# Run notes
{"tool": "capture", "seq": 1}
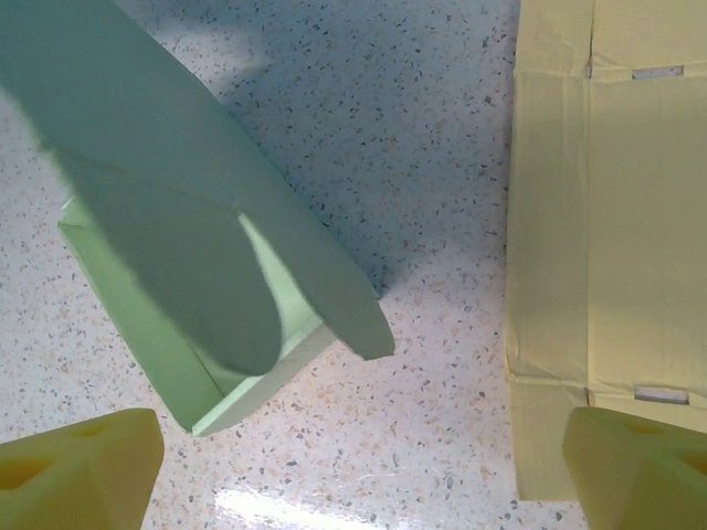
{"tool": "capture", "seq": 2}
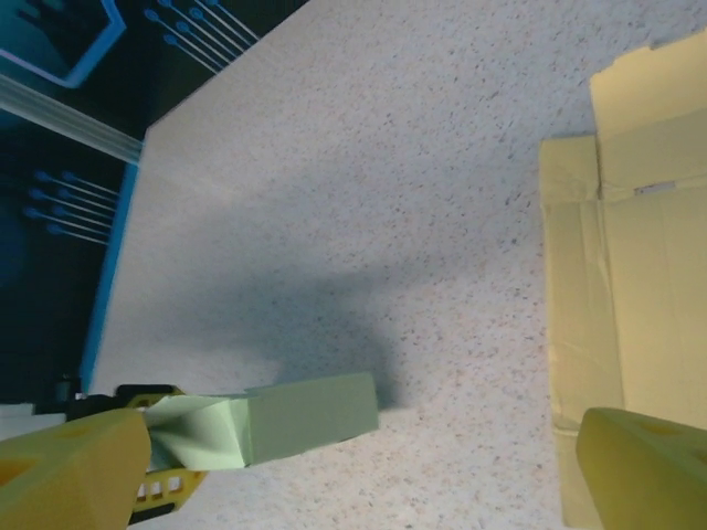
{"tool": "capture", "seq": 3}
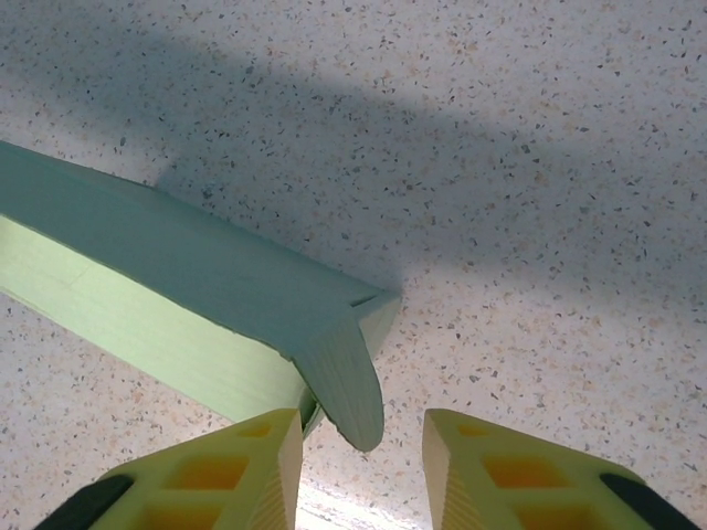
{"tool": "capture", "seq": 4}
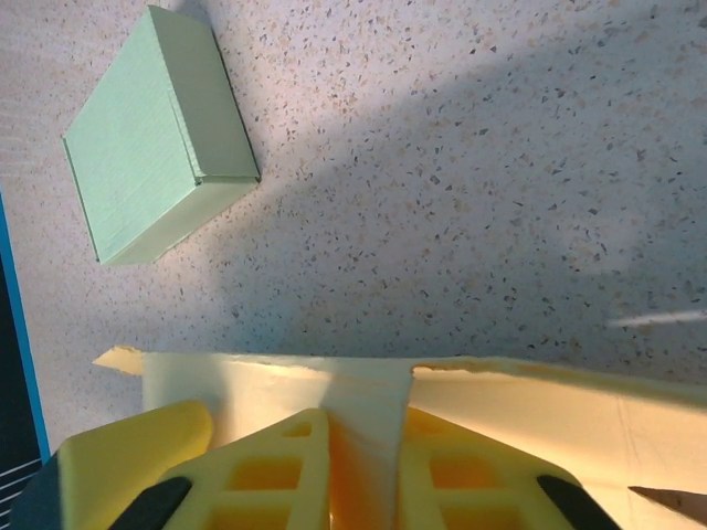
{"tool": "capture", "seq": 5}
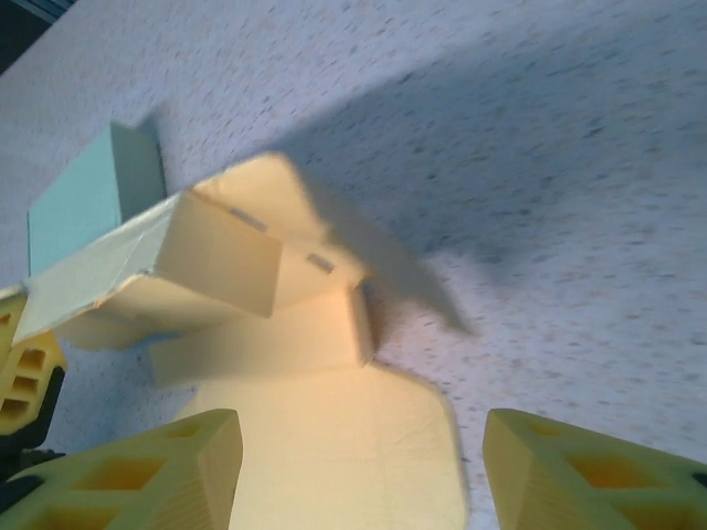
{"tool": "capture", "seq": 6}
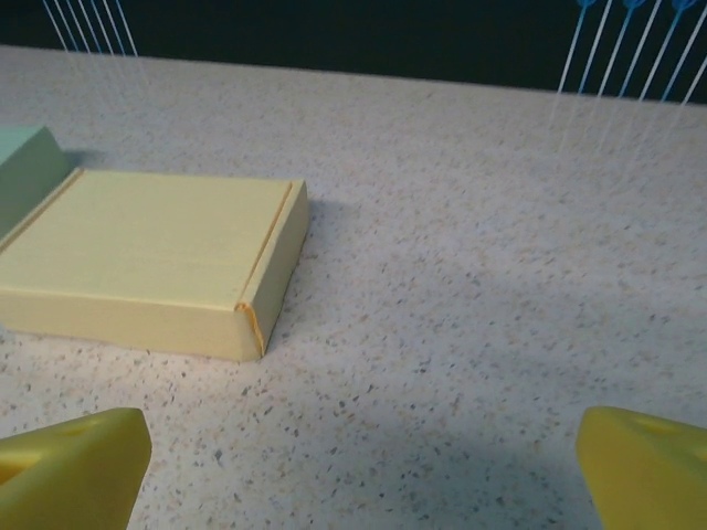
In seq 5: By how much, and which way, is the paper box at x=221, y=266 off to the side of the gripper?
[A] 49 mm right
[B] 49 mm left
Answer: B
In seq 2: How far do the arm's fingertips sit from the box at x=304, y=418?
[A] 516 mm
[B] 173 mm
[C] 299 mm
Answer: B
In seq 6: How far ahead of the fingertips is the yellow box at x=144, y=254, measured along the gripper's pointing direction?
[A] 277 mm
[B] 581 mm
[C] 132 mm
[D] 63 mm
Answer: C
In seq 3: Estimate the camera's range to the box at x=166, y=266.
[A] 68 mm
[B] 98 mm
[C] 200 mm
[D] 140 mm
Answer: B
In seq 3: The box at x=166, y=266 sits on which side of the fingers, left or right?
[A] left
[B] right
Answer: A
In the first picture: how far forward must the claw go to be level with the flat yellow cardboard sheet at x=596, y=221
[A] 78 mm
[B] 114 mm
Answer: B
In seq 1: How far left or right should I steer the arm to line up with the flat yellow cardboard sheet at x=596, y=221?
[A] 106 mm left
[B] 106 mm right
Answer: B
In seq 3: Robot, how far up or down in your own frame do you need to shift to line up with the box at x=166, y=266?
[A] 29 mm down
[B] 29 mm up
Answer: B
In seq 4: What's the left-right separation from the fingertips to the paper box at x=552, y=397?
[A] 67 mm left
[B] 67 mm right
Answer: B
